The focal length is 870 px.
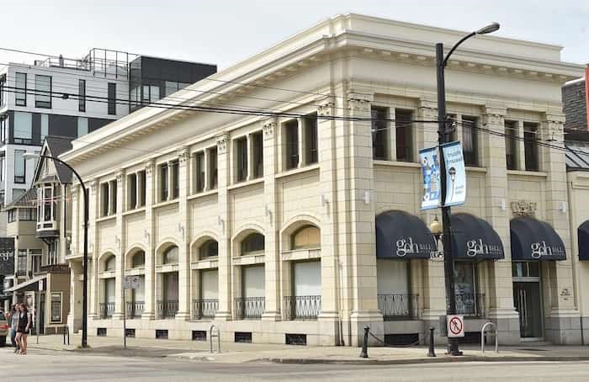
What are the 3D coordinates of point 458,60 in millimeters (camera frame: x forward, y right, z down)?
(32906, 6228, -4954)

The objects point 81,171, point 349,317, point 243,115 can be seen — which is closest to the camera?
point 349,317

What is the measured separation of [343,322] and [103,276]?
2296 cm

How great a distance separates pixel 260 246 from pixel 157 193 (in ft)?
31.9

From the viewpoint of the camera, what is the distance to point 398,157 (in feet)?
107

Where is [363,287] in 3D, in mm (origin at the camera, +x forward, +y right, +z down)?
(30141, 2378, 3341)

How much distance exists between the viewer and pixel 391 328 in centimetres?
3058

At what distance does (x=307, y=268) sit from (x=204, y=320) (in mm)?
8012

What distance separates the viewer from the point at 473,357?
25.1m

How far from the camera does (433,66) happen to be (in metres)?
32.8

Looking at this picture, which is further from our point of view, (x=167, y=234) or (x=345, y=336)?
(x=167, y=234)

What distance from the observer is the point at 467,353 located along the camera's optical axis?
2639 centimetres

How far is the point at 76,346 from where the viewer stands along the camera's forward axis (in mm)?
38531

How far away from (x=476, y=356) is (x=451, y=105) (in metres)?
11.4

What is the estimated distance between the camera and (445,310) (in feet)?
104

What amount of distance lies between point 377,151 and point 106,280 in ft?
78.1

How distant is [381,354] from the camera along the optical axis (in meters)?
25.9

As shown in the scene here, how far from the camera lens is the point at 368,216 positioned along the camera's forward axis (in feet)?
100

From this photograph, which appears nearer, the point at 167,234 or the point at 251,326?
the point at 251,326

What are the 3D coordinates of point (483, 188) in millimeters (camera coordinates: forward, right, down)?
(33531, 7288, -81)

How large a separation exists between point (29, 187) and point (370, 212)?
55.6 meters

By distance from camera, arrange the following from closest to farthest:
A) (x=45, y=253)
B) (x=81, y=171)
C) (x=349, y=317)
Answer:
(x=349, y=317) → (x=81, y=171) → (x=45, y=253)

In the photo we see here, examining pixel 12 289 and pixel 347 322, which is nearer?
pixel 347 322
